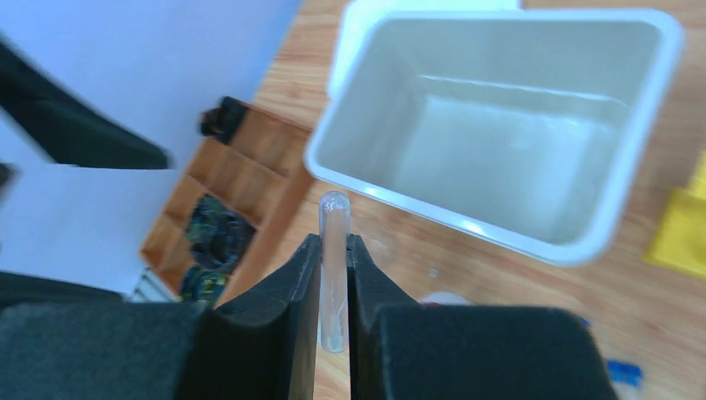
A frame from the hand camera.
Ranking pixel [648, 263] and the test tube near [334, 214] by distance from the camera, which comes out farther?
pixel [648, 263]
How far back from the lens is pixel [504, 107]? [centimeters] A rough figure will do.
45 centimeters
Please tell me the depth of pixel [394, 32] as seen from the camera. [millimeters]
425 millimeters
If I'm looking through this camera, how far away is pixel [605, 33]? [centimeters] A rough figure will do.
30 centimeters
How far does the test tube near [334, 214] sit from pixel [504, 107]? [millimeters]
387 millimeters
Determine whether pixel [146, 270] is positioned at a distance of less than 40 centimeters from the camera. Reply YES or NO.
NO
